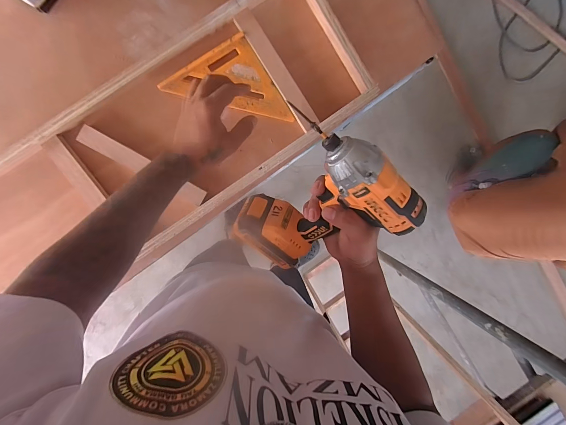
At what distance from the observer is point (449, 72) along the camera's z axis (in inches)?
59.62

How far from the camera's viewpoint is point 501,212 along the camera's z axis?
1126mm

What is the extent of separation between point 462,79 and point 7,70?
1824 mm

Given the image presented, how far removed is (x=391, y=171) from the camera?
0.998 ft

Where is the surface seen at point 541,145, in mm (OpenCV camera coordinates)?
(1038, -271, 1148)

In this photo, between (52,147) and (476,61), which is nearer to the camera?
(52,147)

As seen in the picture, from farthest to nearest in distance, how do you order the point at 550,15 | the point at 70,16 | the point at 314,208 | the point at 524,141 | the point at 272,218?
the point at 550,15, the point at 524,141, the point at 70,16, the point at 272,218, the point at 314,208

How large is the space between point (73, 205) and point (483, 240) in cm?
147.6

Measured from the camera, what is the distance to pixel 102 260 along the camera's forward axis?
0.349 meters

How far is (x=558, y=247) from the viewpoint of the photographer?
1.086 meters

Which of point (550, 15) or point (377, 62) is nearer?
point (377, 62)

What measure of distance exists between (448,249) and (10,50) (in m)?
1.904

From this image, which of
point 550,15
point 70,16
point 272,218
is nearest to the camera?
point 272,218

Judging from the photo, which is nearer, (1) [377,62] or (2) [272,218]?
(2) [272,218]

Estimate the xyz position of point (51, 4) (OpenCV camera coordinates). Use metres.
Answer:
(-0.398, -0.358, 0.486)

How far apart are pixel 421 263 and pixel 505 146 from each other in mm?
723

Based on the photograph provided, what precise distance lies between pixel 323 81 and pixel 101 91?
39.6cm

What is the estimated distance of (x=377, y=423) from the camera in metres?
0.248

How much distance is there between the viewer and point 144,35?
1.700 feet

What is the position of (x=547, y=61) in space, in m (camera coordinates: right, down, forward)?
(1.406, -0.804, 1.507)

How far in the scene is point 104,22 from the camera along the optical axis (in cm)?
50.4

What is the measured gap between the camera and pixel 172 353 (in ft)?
0.766

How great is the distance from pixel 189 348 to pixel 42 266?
0.667 ft
